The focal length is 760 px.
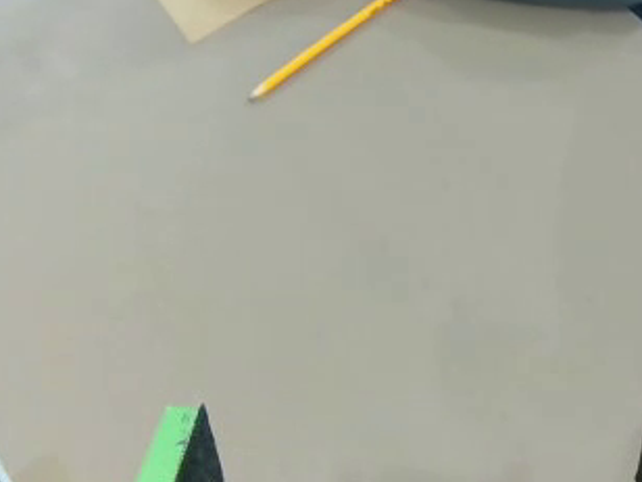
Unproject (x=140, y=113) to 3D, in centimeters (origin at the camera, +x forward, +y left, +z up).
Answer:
(58.1, 14.3, 9.8)

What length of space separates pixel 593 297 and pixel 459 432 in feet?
0.42

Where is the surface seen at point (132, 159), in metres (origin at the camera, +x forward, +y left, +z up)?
(0.566, 0.145, 0.060)

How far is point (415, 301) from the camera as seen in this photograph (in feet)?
1.64

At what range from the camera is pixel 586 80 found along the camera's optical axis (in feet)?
1.79

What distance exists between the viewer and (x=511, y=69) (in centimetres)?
55.6

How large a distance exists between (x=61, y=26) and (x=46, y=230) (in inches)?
7.66

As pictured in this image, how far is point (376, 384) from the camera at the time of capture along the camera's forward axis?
1.579 ft

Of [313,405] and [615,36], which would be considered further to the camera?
[615,36]

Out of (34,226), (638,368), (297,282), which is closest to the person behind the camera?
(638,368)

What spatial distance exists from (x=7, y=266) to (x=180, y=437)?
46.9cm

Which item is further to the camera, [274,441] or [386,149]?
[386,149]

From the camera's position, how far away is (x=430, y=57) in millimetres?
569

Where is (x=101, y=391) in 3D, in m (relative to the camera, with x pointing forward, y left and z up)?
(0.502, 0.153, -0.102)

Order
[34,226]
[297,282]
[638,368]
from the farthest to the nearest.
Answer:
[34,226]
[297,282]
[638,368]

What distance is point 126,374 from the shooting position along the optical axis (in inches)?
19.84

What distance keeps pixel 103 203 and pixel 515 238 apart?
30.2cm

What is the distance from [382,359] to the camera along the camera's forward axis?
487 mm

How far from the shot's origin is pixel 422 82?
1.841 ft

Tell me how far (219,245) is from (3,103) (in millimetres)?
244

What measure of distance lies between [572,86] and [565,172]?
75 mm

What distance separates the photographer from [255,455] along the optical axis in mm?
474

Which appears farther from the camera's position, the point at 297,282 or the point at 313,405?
the point at 297,282
